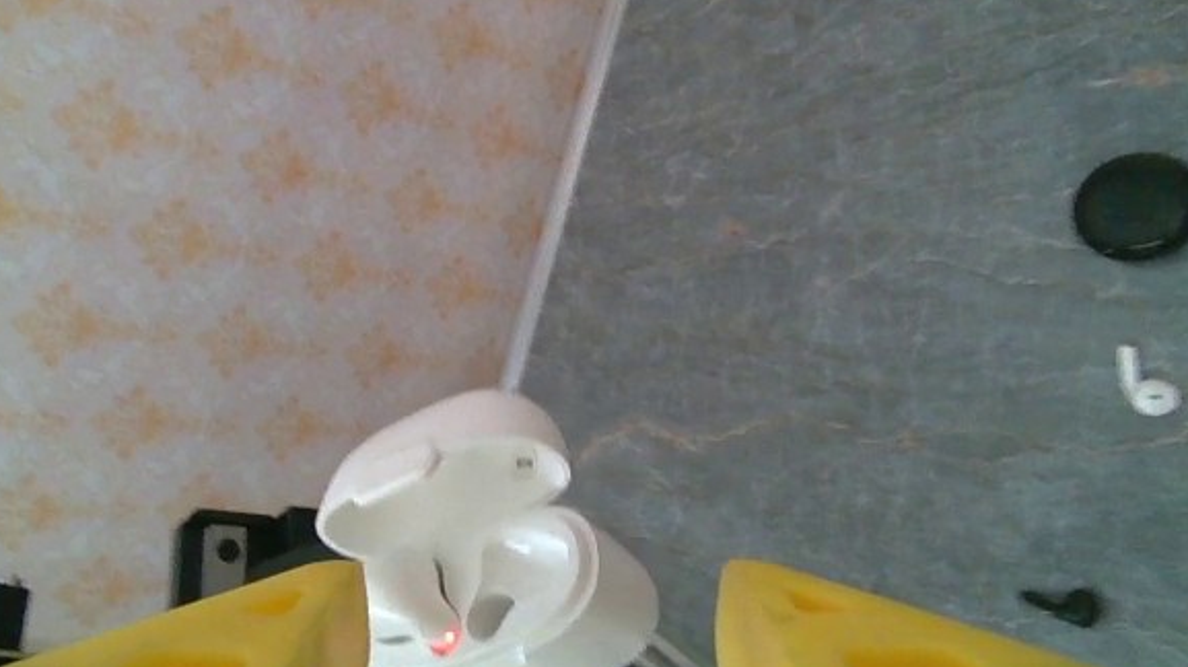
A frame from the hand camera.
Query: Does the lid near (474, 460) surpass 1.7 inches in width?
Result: No.
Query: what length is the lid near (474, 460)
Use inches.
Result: About 1.7 inches.
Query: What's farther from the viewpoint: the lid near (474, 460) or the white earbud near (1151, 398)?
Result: The white earbud.
